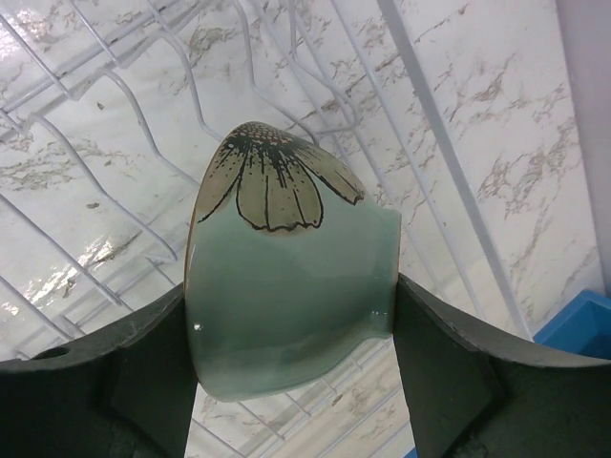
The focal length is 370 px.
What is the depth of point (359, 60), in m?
0.263
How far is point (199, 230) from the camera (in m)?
0.112
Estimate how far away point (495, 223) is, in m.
0.359
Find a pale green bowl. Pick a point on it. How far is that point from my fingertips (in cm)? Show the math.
Where the fingertips would meet: pixel (299, 282), depth ≈ 14.9 cm
Pale green bowl: pixel (291, 267), depth ≈ 11.5 cm
Ahead = object depth - fingertip depth = 11.5 - 14.9 = -3.4 cm
Right of the fingertips ≈ -0.2 cm
Down from the fingertips ≈ -0.9 cm
Straight-line distance = √(ahead² + right² + down²) = √((-3.4)² + (-0.2)² + (-0.9)²) = 3.5 cm
